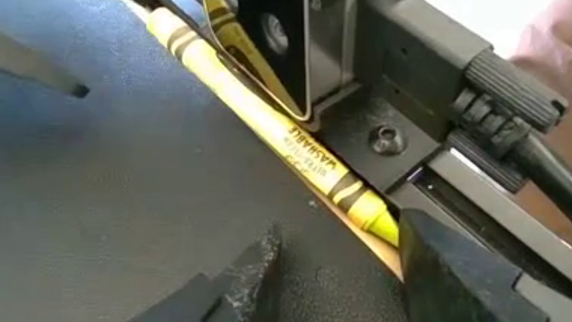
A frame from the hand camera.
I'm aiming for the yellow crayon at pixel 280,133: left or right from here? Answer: Left
